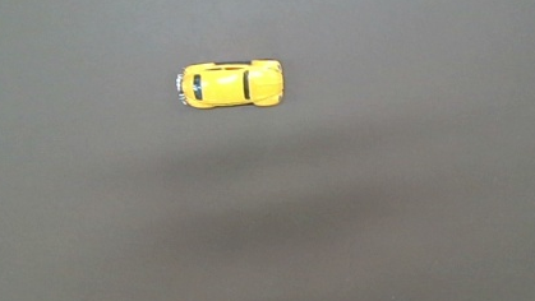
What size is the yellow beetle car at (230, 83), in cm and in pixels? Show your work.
True size ~ 11.1 cm
Edge pixels: (176, 85), (282, 83)
Size in the image = sqrt((282 - 176)**2 + (85 - 83)**2) = 106 px
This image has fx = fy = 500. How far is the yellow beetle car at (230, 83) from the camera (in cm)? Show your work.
Depth = focal length * true size / size in the image = 500 * 11.1 / 106 = 52.4 cm
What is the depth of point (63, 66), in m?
0.53
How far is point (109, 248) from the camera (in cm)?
57.5
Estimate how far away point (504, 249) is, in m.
0.59
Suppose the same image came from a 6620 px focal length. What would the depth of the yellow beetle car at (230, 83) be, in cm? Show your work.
Depth = focal length * true size / size in the image = 6620 * 11.1 / 106 = 693.2 cm
